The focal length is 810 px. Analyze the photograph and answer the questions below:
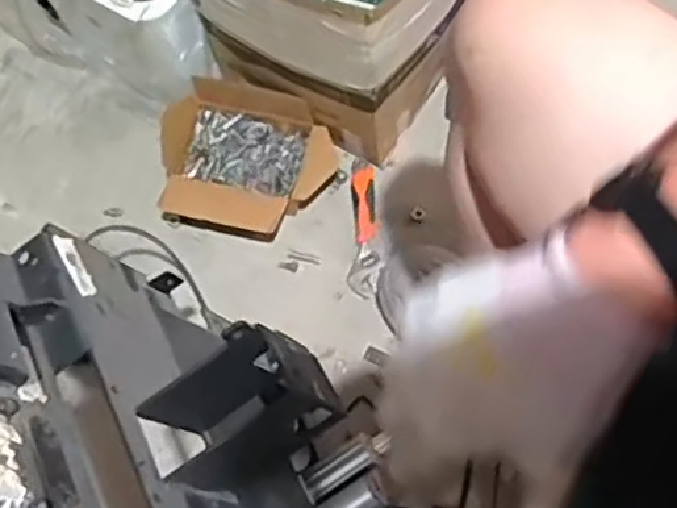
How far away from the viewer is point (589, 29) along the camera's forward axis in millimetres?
507

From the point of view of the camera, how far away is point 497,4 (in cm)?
50.6

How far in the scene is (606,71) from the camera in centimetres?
50.5

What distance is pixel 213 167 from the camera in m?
1.041

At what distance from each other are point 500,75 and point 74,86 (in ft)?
2.674

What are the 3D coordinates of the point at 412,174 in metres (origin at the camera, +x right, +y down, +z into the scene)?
(0.095, -0.102, 1.039)

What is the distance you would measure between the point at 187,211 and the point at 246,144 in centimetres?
12.5

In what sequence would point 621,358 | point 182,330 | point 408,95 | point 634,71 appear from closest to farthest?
point 621,358
point 634,71
point 182,330
point 408,95

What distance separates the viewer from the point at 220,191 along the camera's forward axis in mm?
1008

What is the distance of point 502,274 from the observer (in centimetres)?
37.9

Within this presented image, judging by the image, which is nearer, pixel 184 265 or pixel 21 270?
pixel 21 270

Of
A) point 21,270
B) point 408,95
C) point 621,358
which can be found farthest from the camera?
point 408,95

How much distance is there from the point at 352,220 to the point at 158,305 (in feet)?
1.080

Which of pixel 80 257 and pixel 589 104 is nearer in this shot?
pixel 589 104

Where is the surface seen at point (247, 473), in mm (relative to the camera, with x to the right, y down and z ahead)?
(-75, 182, 672)

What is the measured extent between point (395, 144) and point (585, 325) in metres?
0.747

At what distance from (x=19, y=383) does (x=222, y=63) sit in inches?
23.96

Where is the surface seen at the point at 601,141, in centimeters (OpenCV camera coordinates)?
(16.8, -7.2, 51.1)

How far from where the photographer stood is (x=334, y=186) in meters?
1.038

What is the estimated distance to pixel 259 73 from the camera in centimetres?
102.7

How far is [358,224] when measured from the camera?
39.99 inches

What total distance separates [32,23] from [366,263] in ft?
1.786

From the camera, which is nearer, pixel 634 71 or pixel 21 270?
pixel 634 71
